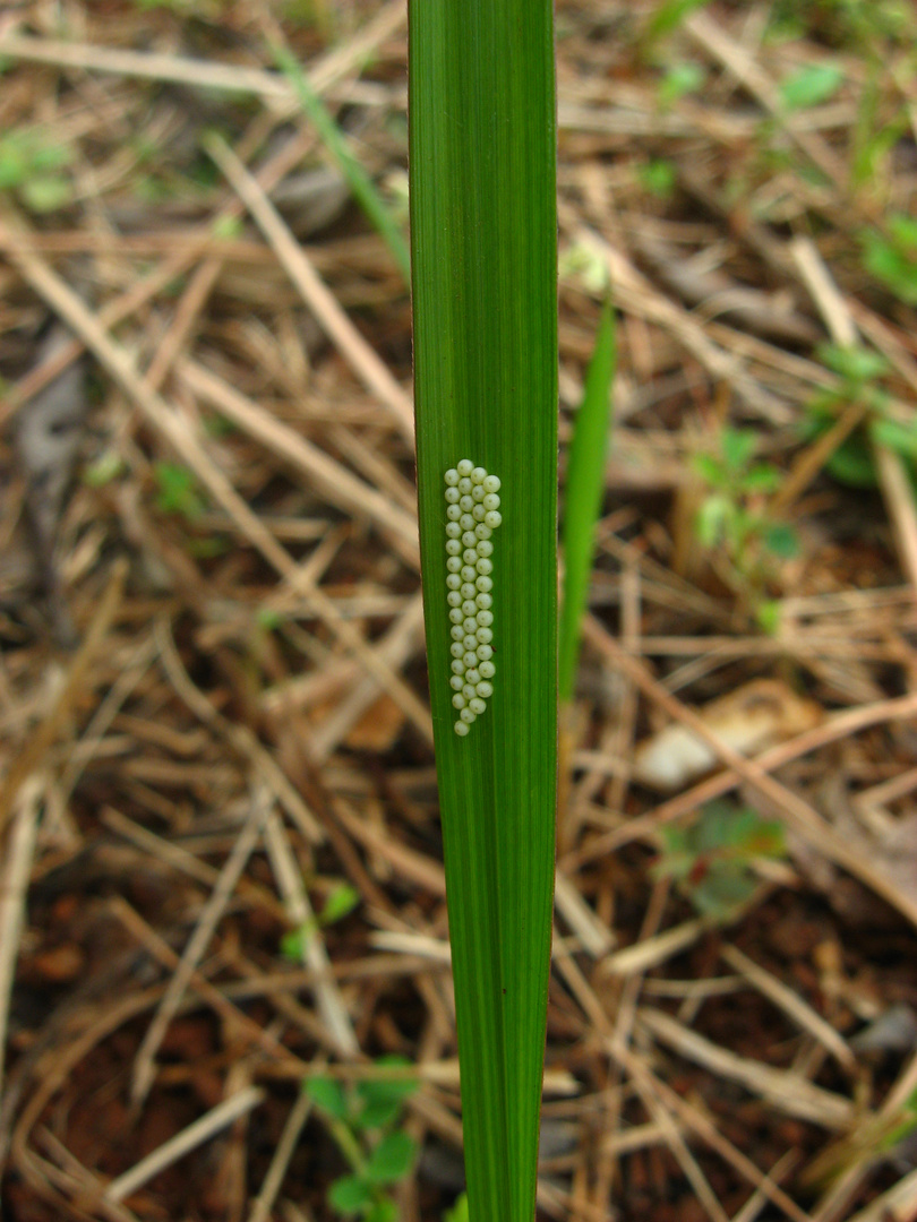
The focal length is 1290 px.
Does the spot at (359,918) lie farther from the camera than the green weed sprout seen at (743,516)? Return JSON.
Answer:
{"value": false}
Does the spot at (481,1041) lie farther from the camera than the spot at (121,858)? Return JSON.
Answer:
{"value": false}
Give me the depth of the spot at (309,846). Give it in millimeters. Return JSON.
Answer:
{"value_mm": 172}
